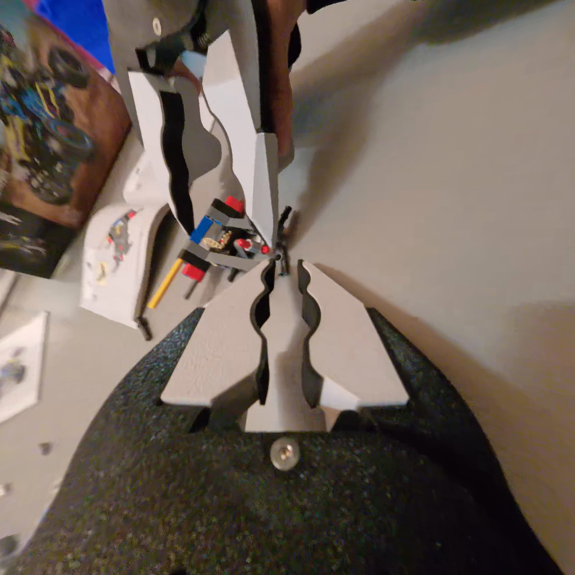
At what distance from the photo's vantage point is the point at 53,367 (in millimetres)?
249

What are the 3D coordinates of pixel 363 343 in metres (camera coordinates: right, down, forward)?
(0.025, 0.019, 0.081)

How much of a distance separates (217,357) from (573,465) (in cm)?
13.7

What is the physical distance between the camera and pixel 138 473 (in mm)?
47

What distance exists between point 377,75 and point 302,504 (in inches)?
9.88

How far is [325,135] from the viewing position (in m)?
0.187

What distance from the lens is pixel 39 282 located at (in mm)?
319

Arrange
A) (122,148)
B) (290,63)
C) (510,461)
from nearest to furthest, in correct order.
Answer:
(510,461) < (290,63) < (122,148)

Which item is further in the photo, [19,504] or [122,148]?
[122,148]

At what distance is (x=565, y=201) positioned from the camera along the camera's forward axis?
0.114m

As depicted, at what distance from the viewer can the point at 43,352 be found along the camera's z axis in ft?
0.870

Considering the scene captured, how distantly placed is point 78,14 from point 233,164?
448 millimetres

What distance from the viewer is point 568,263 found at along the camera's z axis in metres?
0.107

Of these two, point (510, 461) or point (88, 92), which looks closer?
point (510, 461)

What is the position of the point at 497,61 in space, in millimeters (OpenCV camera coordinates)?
(127, -137, 146)

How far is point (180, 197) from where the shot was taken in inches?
6.95

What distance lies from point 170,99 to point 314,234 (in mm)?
118

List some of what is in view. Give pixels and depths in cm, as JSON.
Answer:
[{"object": "small dark pin", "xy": [281, 258], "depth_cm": 16.6}]
